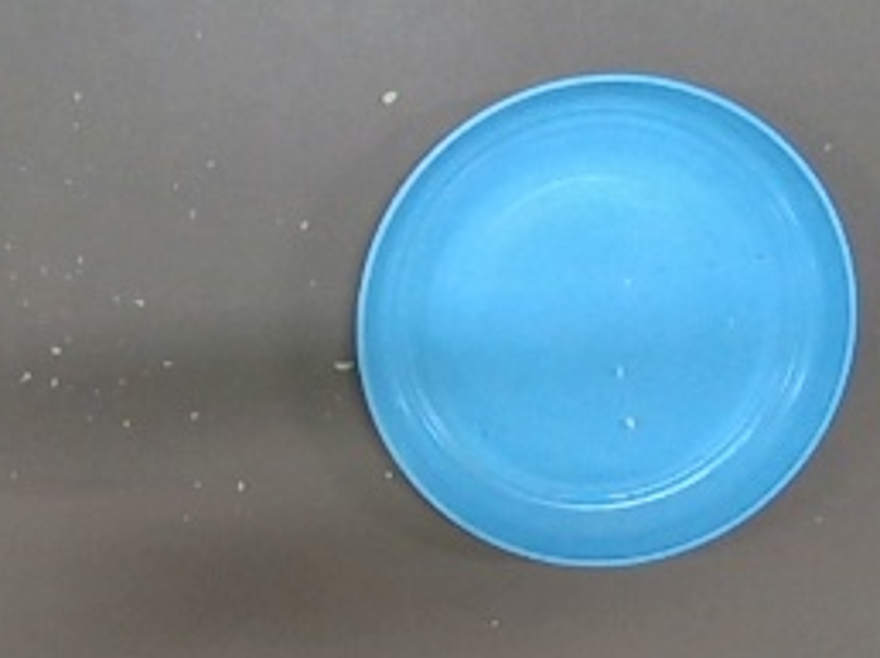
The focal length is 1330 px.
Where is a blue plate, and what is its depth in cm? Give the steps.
Pixel: (605, 284)
Edges: (359, 320), (854, 320)
Size in pixels = 854 - 359 = 495 px
Real size ≈ 19.7 cm
Depth = focal length * real size / size in pixels = 1330 * 19.7 / 495 = 52.9 cm
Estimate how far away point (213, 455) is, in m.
0.560
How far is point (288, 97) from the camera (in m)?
0.528
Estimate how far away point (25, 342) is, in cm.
55.0
